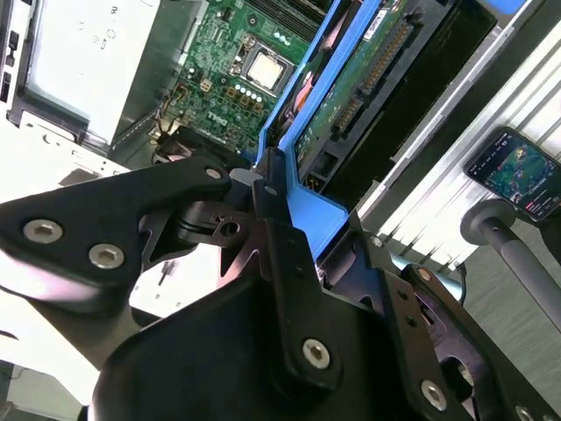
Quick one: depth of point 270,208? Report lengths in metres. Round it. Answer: 0.11 metres
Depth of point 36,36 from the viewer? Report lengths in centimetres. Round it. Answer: 27 centimetres
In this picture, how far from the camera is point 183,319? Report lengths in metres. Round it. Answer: 0.07 metres
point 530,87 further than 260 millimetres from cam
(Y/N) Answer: Y
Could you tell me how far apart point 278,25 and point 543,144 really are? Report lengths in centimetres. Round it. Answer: 39 centimetres
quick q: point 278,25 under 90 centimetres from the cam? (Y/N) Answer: Y
